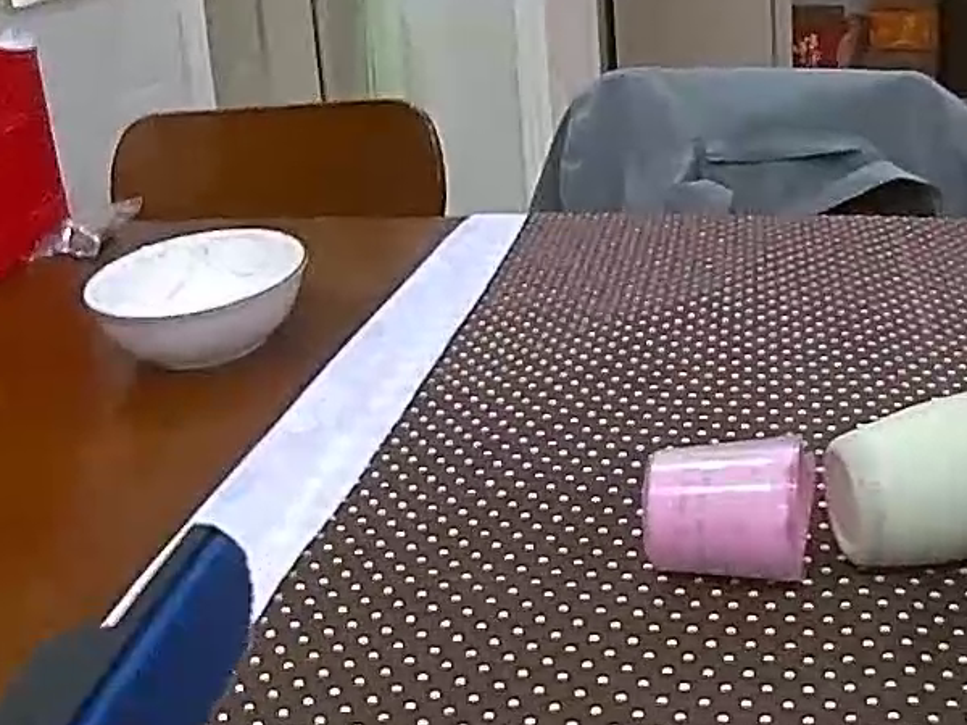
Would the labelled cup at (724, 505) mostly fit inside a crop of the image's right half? yes
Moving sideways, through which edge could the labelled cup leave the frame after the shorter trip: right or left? right
